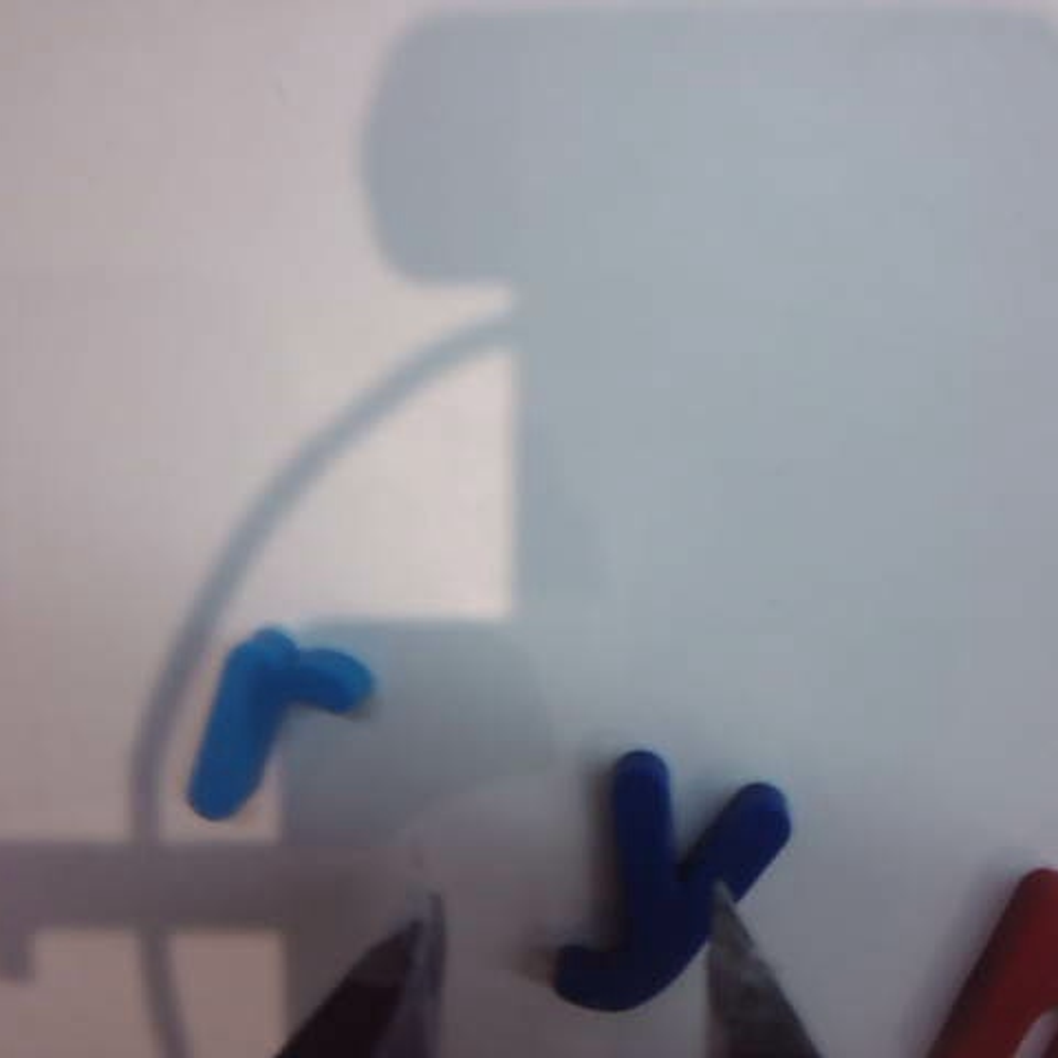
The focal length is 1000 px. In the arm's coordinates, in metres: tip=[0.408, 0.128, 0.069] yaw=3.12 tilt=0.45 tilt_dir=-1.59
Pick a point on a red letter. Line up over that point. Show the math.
Red letter: at (1043, 979)
Where the gripper would land: (596, 800)
Gap right in the image ≈ 0.055 m
Gap up in the image ≈ -0.020 m
Image right, in the arm's axes = (cos(yaw), sin(yaw)) = (cos(3.12), sin(3.12)) = (-1.000, 0.022)
Image up, in the arm's axes = (-sin(yaw), cos(yaw)) = (-0.022, -1.000)
Move = gap right × image right + gap up × image up = 0.055 × (-1.000, 0.022) + (-0.020) × (-0.022, -1.000) = (-0.055, 0.021) m
New position = tip + move = (0.408, 0.128) + (-0.055, 0.021) = (0.353, 0.149) m
Distance to move = √((-0.055)² + 0.021²) = 0.059 m
Lined up to begin with (within 0.02 m)? 0.059 ≥ 0.02, so no
